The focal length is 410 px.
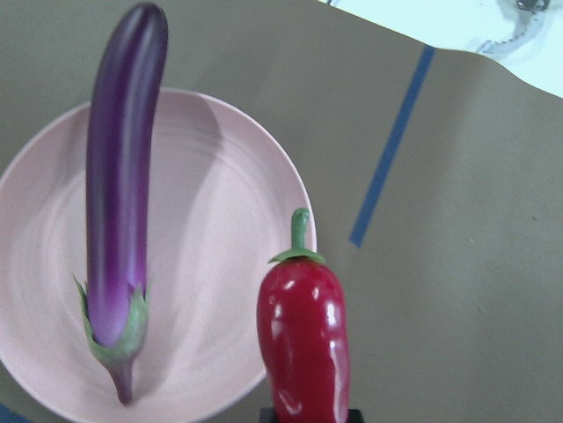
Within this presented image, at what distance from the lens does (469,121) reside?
1.122ft

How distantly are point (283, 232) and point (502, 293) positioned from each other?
0.548ft

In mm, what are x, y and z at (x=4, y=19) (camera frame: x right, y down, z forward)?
(-250, -175, 367)

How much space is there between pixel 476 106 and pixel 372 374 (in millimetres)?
235

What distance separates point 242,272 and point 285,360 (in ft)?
0.56

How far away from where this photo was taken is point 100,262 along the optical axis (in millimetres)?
256

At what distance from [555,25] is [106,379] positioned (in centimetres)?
59.9

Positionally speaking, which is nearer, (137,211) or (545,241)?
(137,211)

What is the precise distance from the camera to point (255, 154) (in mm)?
309

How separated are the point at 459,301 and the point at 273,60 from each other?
0.25 m

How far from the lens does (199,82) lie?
0.35 meters

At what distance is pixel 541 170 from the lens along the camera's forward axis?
0.33 meters

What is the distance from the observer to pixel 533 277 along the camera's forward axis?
11.97 inches

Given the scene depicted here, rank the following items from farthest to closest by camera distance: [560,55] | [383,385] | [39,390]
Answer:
[560,55]
[383,385]
[39,390]

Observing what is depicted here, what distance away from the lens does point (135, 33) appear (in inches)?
10.61

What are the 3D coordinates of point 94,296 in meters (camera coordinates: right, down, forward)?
(-0.117, 0.052, 0.256)

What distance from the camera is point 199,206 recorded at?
310 millimetres

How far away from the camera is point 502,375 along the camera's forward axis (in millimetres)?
283

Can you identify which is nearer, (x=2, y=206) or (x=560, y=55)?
(x=2, y=206)

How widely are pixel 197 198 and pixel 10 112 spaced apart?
0.586 ft

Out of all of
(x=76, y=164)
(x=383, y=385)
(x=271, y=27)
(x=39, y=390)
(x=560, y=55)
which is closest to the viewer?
(x=39, y=390)

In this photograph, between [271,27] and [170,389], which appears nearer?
[170,389]

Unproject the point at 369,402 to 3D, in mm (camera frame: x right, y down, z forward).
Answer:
(59, 127, 276)
